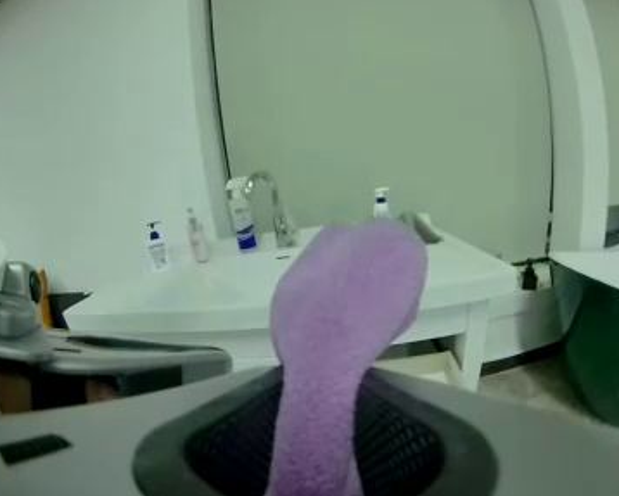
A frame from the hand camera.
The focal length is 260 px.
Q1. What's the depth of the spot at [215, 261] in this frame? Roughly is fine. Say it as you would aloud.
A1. Eighty-four centimetres

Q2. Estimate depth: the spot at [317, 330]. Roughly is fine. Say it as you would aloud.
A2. Ten centimetres

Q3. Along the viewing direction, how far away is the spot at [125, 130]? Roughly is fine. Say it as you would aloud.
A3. Eighty-five centimetres

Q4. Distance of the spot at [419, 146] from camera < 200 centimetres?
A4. Yes

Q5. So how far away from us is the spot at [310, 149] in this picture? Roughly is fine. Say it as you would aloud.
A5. One hundred centimetres

